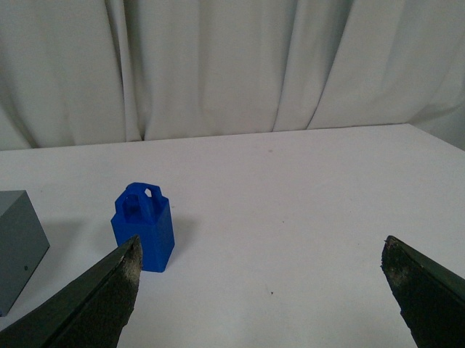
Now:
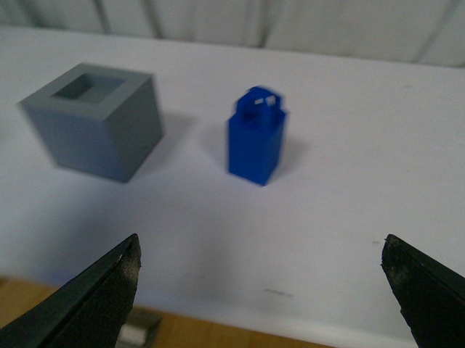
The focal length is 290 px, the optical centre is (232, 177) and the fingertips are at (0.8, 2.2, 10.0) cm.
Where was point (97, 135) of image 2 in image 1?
out of view
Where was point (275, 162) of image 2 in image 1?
[169, 245]
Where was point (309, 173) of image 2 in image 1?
[204, 246]
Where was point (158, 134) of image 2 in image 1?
[42, 248]
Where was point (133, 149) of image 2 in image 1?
[12, 272]
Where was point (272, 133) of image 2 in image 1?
[156, 220]
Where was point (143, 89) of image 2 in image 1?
[17, 205]
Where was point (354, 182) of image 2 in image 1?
[243, 243]
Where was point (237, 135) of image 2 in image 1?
[124, 231]
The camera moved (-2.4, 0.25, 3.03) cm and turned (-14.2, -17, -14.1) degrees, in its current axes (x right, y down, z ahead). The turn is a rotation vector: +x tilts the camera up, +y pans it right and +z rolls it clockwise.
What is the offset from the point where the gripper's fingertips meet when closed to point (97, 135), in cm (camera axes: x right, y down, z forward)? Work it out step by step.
Match in image 1: out of view, so can't triangulate
Estimated depth ≈ 26.4 cm
Right of the camera = (x - centre x) * depth / focal length = (97 - 232) * 26.4 / 290 = -12.3 cm
Down from the camera = (y - centre y) * depth / focal length = (135 - 177) * 26.4 / 290 = -3.8 cm
From the fingertips = (right, down, depth) - fingertips = (-12.3, -3.8, 26.4) - (0.8, 2.2, 10.0) = (-13.1, -6.0, 16.4) cm
Would closing now pinch that exact spot? no
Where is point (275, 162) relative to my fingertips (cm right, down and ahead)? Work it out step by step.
Match in image 1: (169, 245)
Lens distortion: small
Corrected for the turn = (169, 245) rotated by (14.2, 17, 14.1) degrees = (251, 165)
Disparity in x = 251 - 275 = -24 px
Pixels from centre = 251 - 232 = 19 px
Depth = (focal length * move right - pixels from centre * move ahead) / disparity = (290 * (-2.4) - 19 * 3.03) / (-24) = (-696 - 57.57) / (-24) = -753.57 / (-24) = 31.4 cm
Right of the camera = (x - centre x) * depth / focal length = (275 - 232) * 31.4 / 290 = 4.7 cm
Down from the camera = (y - centre y) * depth / focal length = (162 - 177) * 31.4 / 290 = -1.6 cm
From the fingertips = (right, down, depth) - fingertips = (4.7, -1.6, 31.4) - (0.8, 2.2, 10.0) = (3.9, -3.8, 21.4) cm
Would closing now pinch that exact spot? no
